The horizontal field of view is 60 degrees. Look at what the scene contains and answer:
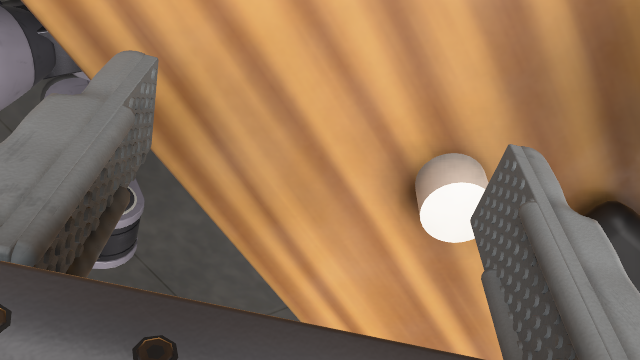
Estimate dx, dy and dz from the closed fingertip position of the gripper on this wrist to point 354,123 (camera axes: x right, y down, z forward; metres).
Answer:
(0.019, -0.024, 0.176)

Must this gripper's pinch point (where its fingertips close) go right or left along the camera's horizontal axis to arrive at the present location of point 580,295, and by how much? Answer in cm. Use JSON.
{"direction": "right", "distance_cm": 4.7}

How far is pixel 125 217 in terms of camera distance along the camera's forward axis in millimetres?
807

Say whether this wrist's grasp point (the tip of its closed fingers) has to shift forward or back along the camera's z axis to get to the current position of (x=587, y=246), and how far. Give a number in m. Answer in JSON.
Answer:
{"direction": "back", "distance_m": 0.038}

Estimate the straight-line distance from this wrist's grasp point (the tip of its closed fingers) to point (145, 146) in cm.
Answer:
4.8

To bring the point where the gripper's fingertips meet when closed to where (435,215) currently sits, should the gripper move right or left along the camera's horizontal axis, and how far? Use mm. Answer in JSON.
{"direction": "right", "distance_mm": 65}

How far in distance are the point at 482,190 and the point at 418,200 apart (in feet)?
0.128

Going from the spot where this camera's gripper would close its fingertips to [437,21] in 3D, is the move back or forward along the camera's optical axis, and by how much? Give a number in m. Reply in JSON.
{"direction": "forward", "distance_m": 0.140}

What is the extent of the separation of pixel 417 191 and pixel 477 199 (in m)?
0.039

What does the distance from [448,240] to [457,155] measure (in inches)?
2.04

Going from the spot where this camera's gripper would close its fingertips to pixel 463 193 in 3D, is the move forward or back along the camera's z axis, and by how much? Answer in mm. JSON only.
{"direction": "forward", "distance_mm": 159}

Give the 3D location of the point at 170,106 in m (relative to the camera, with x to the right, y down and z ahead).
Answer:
(-0.089, -0.044, 0.330)

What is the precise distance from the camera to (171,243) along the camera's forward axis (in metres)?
1.428

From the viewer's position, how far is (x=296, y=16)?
11.63 inches

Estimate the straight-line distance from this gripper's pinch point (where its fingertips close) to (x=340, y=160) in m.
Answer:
0.191

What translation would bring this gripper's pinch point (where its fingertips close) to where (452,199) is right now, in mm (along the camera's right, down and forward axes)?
(73, 21, 161)

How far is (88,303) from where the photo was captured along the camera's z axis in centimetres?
6.3

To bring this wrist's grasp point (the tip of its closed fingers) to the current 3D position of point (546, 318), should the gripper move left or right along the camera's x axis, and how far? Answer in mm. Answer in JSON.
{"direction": "right", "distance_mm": 44}

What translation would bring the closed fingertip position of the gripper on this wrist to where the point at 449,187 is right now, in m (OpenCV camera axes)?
(0.071, 0.014, 0.159)

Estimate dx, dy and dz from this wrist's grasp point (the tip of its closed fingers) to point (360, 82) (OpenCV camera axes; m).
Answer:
(0.021, -0.046, 0.161)
